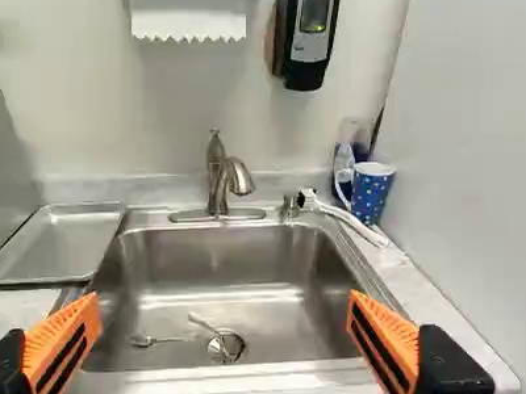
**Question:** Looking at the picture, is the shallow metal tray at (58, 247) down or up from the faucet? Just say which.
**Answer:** Down

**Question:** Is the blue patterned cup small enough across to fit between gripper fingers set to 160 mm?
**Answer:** Yes

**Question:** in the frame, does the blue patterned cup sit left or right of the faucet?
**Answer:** Right

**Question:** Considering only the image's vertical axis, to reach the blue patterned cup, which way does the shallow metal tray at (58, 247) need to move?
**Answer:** Up

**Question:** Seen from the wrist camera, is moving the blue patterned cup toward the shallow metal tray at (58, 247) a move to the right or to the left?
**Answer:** Left

